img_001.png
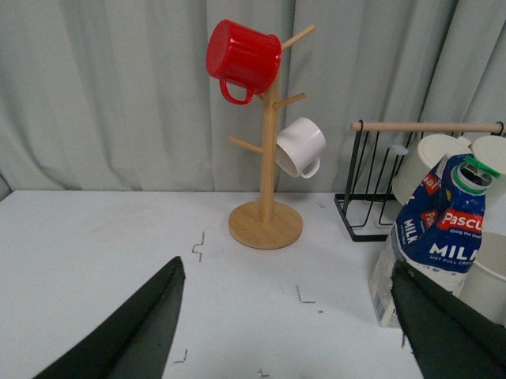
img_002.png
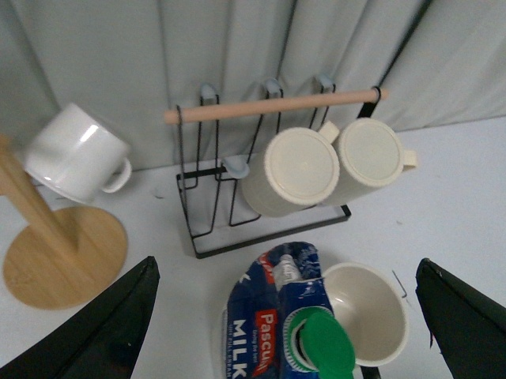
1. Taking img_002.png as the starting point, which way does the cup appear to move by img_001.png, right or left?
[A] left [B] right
B
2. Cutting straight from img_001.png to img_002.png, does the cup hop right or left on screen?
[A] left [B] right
A
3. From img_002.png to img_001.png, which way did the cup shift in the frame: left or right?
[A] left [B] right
B
